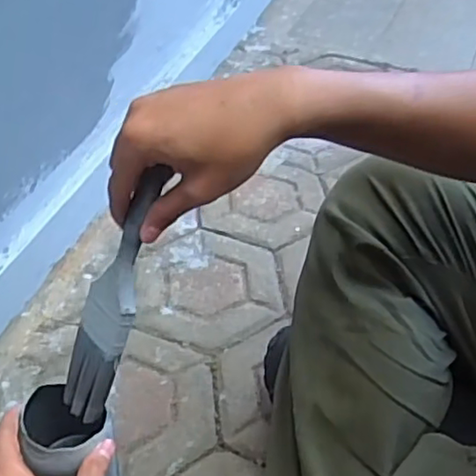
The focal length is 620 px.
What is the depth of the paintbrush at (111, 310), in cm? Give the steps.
Edge pixels: (157, 164), (75, 415)
Physical size across the view ≈ 20.0 cm
Apparent size = √((157 - 75)² + (415 - 164)²) = 264 px
Distance = focal length × physical size / apparent size = 620 × 20.0 / 264 = 47.0 cm
